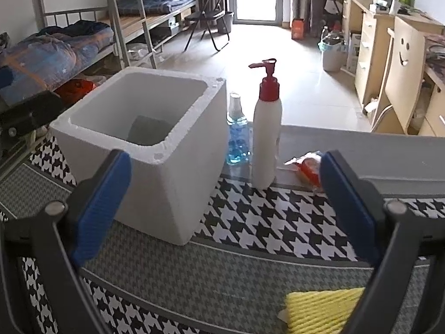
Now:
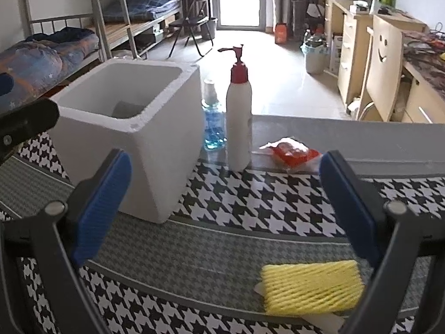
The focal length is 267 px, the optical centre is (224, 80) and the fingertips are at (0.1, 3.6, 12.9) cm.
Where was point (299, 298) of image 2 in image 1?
[322, 326]
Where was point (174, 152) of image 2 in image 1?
[197, 171]
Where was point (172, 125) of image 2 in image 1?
[197, 147]
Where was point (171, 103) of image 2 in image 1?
[197, 126]
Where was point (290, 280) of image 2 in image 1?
[315, 308]
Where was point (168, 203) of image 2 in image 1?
[190, 223]
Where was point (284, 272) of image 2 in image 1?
[309, 300]
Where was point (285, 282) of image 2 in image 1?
[310, 310]
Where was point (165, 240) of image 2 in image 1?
[187, 264]
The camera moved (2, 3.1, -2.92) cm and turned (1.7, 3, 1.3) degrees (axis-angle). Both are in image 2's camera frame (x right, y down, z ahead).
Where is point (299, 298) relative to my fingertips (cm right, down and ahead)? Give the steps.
Match in image 1: (322, 326)
Lens distortion: too large to triangulate
Estimated depth ≈ 19.0 cm
Right of the camera ≈ 7.4 cm
Down from the camera ≈ 21.4 cm
From the fingertips = (right, down, depth) - fingertips = (7.4, 21.4, 19.0) - (0.1, 3.6, 12.9) = (7.3, 17.8, 6.1) cm
Would closing now pinch that exact spot? no
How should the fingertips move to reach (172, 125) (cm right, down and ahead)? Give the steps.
Match in image 1: (197, 147)
Lens distortion: small
Without the rotation = (197, 147) rotated by (-1.7, -3, -1.3) degrees = (184, 157)
Parallax in y = 157 - 125 = 32 px
Pixels from centre = 157 - 80 = 77 px
Depth = (focal length · move down - pixels from centre · move ahead) / parallax = (267 · 3.1 - 77 · (-2.92)) / 32 = (827.7 - (-224.84)) / 32 = 1052.54 / 32 = 32.9 cm
Right of the camera = (x - centre x) · depth / focal length = (172 - 224) · 32.9 / 267 = -6.4 cm
Down from the camera = (y - centre y) · depth / focal length = (125 - 80) · 32.9 / 267 = 5.5 cm
From the fingertips = (right, down, depth) - fingertips = (-6.4, 5.5, 32.9) - (0.1, 3.6, 12.9) = (-6.5, 1.9, 20.0) cm
Would closing now pinch that exact spot? no
